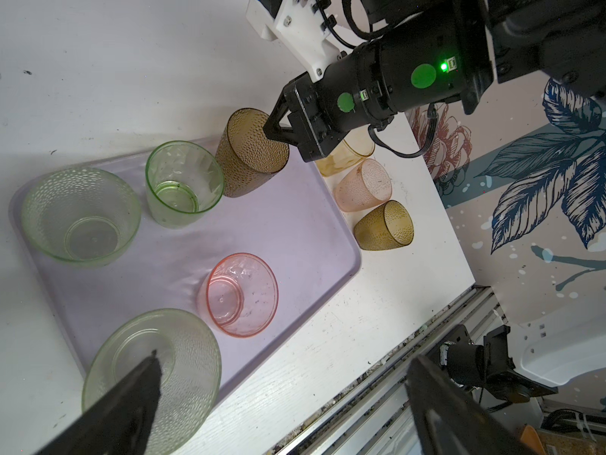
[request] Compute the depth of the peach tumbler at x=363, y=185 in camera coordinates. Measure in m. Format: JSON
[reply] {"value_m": 0.41}
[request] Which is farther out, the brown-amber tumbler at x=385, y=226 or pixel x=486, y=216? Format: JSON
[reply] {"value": "pixel x=486, y=216"}
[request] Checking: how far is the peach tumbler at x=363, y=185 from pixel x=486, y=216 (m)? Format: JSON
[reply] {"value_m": 0.48}
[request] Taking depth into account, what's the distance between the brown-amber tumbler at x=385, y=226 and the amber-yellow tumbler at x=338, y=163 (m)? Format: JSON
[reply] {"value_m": 0.12}
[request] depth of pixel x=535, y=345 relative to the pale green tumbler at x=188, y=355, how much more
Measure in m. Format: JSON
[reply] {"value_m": 0.19}
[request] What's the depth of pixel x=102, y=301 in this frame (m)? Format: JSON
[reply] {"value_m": 0.24}
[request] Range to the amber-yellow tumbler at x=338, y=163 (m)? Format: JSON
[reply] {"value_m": 0.43}
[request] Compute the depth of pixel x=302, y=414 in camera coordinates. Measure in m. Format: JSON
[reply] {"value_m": 0.32}
